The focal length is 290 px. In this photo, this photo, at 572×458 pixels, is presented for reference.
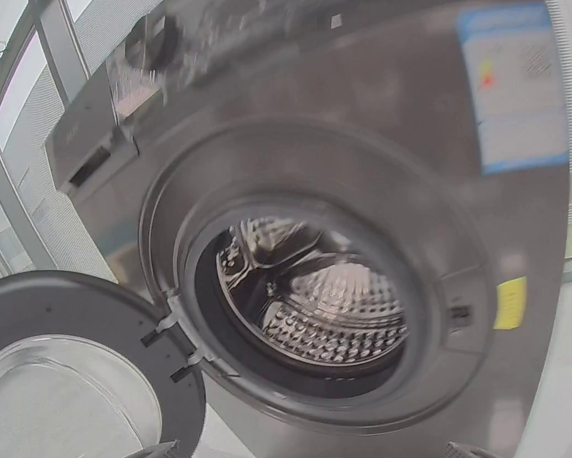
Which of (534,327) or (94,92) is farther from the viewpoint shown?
(94,92)

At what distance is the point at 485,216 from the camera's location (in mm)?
195

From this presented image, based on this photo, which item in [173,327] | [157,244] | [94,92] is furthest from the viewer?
[173,327]

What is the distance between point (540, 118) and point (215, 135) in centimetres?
25.4

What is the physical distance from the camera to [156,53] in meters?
0.24

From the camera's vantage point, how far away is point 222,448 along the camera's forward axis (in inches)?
26.54

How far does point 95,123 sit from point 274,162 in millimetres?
224

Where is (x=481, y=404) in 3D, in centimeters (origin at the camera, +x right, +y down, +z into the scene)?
(23.6, 19.8, 25.6)

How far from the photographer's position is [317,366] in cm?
43.3

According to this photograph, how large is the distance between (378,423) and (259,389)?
0.658ft

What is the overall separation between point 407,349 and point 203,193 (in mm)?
273

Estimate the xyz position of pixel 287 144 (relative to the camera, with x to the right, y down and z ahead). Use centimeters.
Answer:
(0.1, -7.0, 24.1)

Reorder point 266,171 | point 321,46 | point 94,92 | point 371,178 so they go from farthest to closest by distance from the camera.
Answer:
point 94,92 → point 266,171 → point 371,178 → point 321,46

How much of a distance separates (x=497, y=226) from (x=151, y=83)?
321mm

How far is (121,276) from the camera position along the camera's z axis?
0.43 m

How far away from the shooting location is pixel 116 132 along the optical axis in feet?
0.97

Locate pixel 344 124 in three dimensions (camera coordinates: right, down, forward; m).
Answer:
(0.043, -0.079, 0.215)

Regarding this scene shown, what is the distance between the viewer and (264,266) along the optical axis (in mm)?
697

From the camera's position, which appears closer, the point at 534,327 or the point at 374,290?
the point at 534,327

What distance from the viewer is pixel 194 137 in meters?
0.27

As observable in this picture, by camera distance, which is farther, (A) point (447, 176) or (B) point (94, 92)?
(B) point (94, 92)

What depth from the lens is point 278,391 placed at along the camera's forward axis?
1.321 ft

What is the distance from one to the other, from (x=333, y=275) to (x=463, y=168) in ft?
1.52
